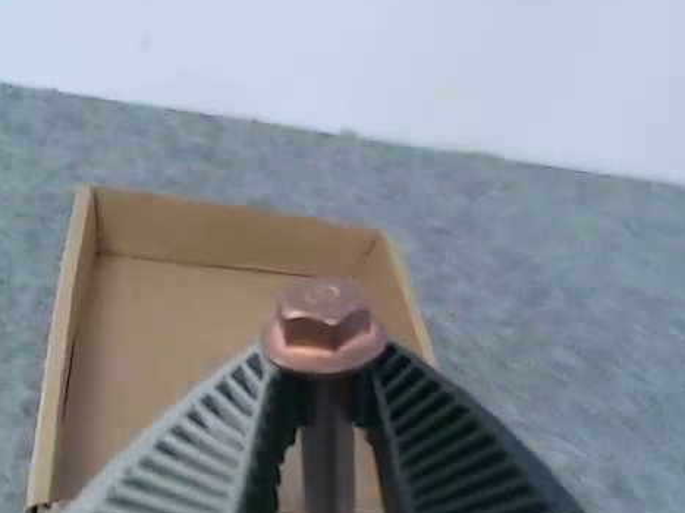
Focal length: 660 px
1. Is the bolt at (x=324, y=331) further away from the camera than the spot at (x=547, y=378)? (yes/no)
no
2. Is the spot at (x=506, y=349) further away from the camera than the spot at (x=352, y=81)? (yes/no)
no
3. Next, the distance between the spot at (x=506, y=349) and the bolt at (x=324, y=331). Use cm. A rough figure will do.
35 centimeters or so.
